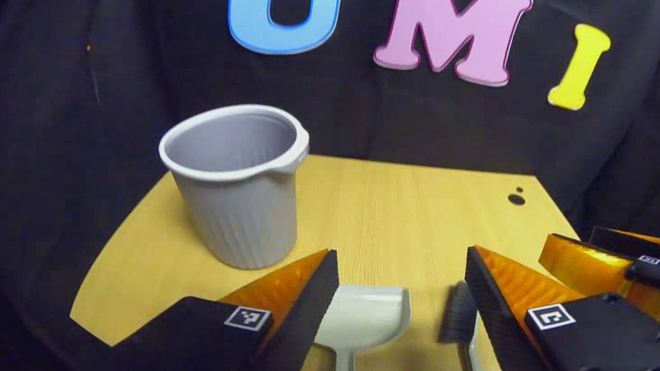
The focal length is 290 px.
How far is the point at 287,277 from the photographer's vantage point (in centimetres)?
13.6

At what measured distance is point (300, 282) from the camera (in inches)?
5.14

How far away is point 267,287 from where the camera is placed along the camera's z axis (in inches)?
4.99

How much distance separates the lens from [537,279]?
0.10m

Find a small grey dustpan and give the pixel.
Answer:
(360, 319)

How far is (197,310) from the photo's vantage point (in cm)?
9.0

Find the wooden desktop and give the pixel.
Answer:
(397, 211)

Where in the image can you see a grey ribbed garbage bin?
(239, 184)

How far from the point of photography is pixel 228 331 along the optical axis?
0.08m

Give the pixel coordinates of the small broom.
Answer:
[463,328]

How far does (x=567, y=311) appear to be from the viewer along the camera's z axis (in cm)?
6.4
